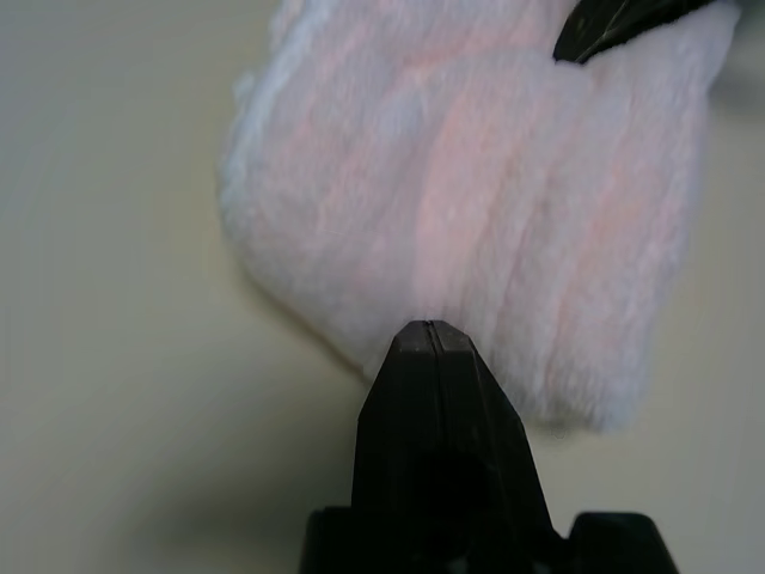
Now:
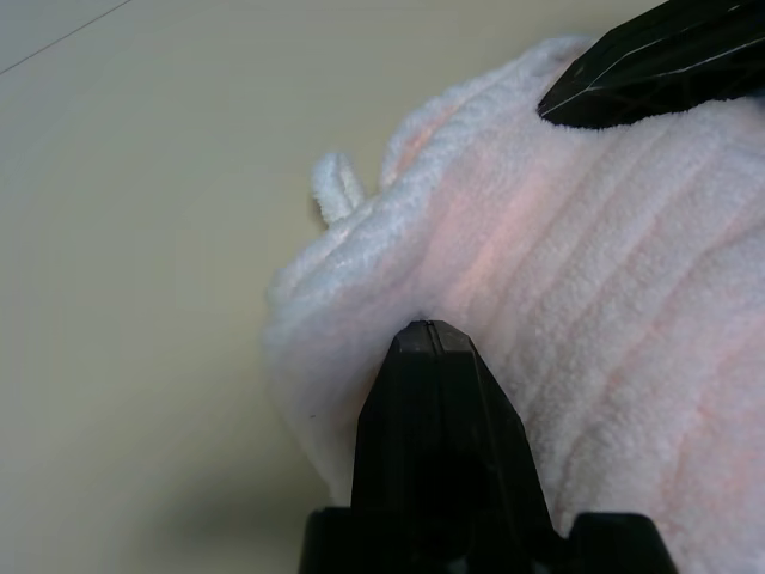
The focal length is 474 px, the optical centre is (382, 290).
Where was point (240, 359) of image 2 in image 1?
[206, 285]
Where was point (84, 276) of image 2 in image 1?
[40, 250]
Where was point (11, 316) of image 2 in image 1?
out of view
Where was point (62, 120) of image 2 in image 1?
out of view
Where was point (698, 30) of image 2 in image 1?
out of view
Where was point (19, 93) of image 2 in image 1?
out of view
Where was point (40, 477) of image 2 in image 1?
[38, 418]
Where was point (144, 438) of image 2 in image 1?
[131, 365]
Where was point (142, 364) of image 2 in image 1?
[116, 308]
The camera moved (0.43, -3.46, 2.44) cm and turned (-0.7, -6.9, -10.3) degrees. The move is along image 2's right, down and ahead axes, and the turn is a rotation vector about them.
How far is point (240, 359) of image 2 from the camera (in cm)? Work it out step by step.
Match in image 1: (206, 285)
Lens distortion: small
Without the rotation = (206, 285) rotated by (0.7, 6.9, 10.3) degrees = (272, 254)
Shift in y = 254 − 359 = -105 px
Pixels from centre = 254 − 290 = -36 px
Depth = (focal length × move down − pixels from centre × move ahead) / shift = (474 × (-3.46) − (-36) × 2.44) / (-105) = (-1640.04 − (-87.84)) / (-105) = -1552.2 / (-105) = 14.8 cm
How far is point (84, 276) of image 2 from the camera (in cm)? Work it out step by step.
Match in image 1: (40, 250)
Lens distortion: small
Without the rotation = (40, 250) rotated by (0.7, 6.9, 10.3) degrees = (131, 196)
Shift in y = 196 − 276 = -80 px
Pixels from centre = 196 − 290 = -94 px
Depth = (focal length × move down − pixels from centre × move ahead) / shift = (474 × (-3.46) − (-94) × 2.44) / (-80) = (-1640.04 − (-229.36)) / (-80) = -1410.68 / (-80) = 17.6 cm
